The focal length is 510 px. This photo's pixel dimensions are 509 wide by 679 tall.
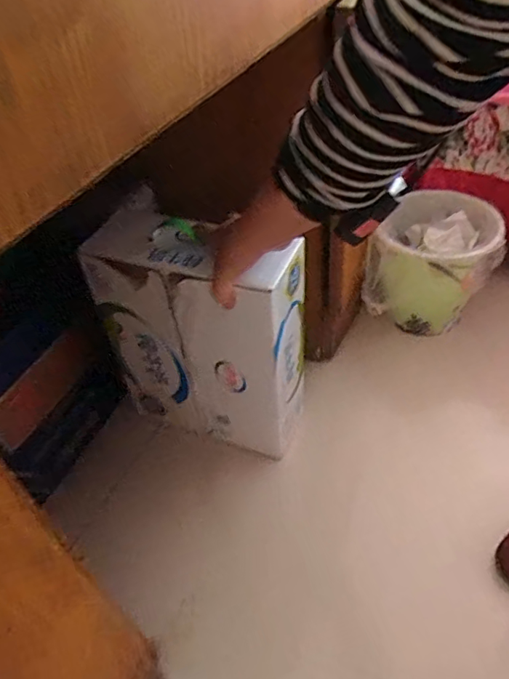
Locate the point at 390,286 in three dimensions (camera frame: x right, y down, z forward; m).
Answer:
(0.233, -0.092, 0.877)

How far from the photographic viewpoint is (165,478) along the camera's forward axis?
0.842 m

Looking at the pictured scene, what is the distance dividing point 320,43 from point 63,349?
535 mm

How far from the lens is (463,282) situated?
853 mm

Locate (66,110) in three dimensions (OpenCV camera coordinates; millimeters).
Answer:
(-96, -116, 260)

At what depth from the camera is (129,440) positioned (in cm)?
85.3

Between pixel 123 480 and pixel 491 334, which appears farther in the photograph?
pixel 491 334

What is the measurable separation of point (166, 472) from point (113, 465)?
89 millimetres

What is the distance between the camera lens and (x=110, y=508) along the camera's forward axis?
81.3 centimetres

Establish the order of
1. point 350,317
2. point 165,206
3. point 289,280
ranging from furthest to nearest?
point 350,317 → point 165,206 → point 289,280

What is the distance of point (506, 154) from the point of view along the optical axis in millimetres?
873

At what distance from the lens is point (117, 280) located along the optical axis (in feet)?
2.112

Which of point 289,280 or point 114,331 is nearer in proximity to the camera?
point 289,280

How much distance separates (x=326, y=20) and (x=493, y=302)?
0.656 meters

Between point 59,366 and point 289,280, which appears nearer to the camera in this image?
point 289,280

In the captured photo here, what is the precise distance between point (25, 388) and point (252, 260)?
0.425m

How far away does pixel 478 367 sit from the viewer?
995 mm

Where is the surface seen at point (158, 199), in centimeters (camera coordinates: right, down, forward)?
(-12.5, -18.2, 66.6)

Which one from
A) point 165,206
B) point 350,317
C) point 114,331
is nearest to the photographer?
point 165,206

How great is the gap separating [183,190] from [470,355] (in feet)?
2.155

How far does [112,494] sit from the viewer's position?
2.693 feet

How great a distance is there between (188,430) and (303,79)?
547 millimetres

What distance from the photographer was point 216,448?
85.6 cm
